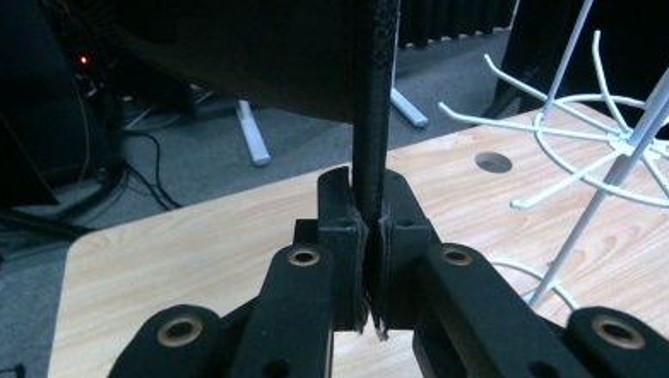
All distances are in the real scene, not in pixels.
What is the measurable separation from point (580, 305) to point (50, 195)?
141.8cm

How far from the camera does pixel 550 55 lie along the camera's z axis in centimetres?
135.6

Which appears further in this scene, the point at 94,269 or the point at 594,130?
the point at 594,130

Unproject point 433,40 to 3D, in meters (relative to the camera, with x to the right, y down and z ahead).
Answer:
(0.631, -0.949, 2.375)

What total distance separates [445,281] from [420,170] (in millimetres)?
459

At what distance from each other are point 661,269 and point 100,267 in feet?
1.947

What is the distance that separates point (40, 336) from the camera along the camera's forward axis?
3.202 feet

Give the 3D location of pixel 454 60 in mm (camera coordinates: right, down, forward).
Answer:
(709, -762, 2215)

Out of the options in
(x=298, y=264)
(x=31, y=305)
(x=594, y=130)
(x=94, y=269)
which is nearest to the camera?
(x=298, y=264)

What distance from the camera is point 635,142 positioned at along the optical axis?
8.06 inches

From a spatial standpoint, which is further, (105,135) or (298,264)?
(105,135)

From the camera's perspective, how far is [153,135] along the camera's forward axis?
5.540ft

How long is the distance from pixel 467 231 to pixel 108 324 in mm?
386

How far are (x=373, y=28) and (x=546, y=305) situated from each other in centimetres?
38.0

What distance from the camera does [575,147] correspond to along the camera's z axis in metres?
0.549

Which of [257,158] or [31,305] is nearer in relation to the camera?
[31,305]

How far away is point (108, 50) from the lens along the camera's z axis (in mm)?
1581

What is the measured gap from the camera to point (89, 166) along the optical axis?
1351mm

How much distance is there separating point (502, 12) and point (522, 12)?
48.94 inches

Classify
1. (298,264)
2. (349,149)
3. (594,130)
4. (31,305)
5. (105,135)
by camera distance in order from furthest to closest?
1. (349,149)
2. (105,135)
3. (31,305)
4. (594,130)
5. (298,264)

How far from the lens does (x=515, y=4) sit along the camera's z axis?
244.1 centimetres

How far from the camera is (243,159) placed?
153.8 centimetres

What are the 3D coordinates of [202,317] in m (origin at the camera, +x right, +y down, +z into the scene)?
(-0.022, 0.021, 0.060)
